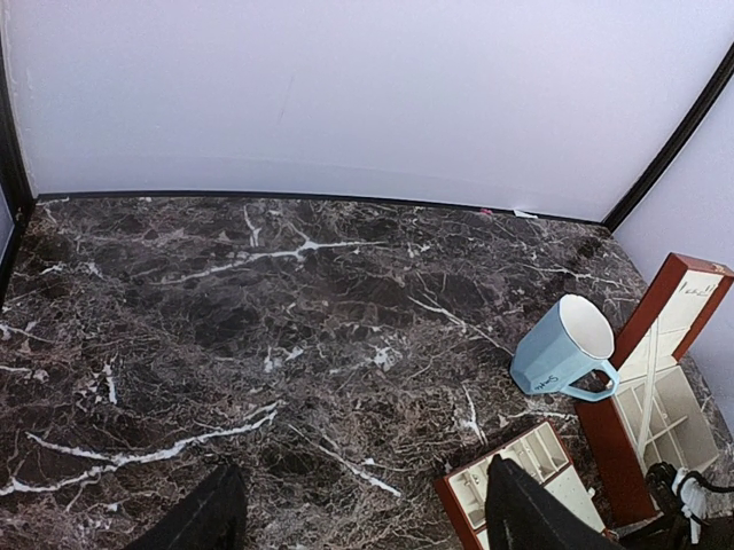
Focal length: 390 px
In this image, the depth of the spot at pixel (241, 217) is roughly 46.5 centimetres.
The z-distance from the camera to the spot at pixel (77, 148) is 38.1 centimetres.
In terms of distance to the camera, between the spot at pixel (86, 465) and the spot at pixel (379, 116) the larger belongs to the spot at pixel (379, 116).
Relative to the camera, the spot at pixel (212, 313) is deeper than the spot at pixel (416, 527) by 7.8 centimetres.
